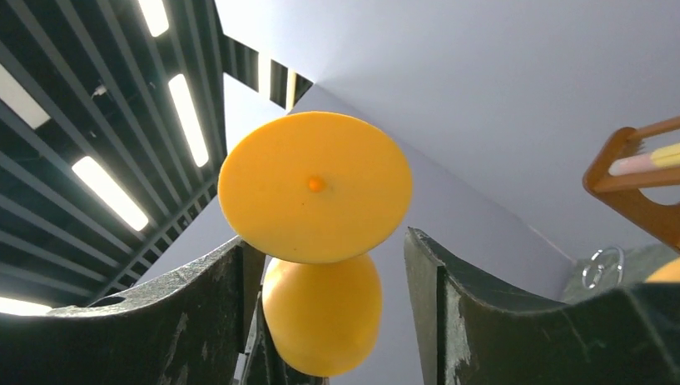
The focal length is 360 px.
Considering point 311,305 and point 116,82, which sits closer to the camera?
point 311,305

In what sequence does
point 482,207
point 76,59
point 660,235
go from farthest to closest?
point 76,59 > point 482,207 > point 660,235

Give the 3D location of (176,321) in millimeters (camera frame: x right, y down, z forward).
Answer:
(-33, 26, 73)

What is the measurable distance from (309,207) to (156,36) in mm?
2207

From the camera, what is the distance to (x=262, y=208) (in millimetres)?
128

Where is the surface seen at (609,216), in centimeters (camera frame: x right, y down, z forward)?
(59.8, 5.3, 77.8)

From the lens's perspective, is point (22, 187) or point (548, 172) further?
point (22, 187)

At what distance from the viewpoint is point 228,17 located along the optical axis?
102.0 cm

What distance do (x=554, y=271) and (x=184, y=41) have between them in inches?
92.23

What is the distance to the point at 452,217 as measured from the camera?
971mm

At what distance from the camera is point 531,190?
869 mm

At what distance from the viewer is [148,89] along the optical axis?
2.230 metres

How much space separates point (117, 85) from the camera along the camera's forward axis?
1995 mm

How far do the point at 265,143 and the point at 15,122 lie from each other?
80.08 inches

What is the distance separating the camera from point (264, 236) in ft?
0.408

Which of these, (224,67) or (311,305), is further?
(224,67)

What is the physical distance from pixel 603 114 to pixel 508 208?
416 millimetres

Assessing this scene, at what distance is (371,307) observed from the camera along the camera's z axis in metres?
0.203

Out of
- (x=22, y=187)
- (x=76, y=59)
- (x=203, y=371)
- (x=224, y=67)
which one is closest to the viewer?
(x=203, y=371)

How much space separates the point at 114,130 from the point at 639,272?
2505mm

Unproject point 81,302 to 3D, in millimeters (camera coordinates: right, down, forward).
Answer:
(-2047, 875, 2882)

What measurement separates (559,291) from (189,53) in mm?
2420

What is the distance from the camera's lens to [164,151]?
2.701 meters
